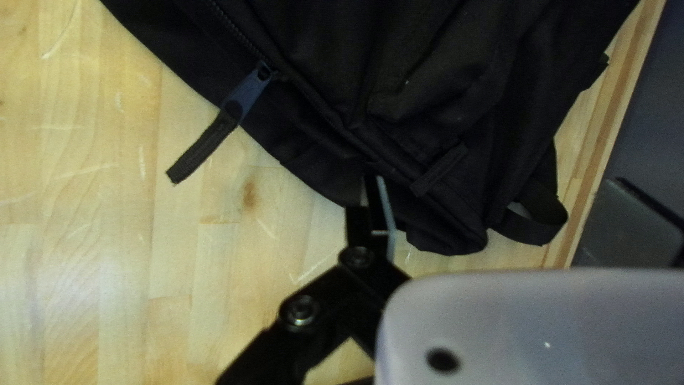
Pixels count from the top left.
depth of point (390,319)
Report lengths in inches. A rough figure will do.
Roughly 3 inches.

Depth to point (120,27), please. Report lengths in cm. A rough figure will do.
Roughly 20 centimeters.

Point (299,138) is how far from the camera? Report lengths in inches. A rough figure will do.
Roughly 10 inches.

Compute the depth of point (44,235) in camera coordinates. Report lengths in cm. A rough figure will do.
Roughly 22 centimeters.

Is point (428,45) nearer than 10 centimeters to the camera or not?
No.

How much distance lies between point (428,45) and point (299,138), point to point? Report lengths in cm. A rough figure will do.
Roughly 10 centimeters.

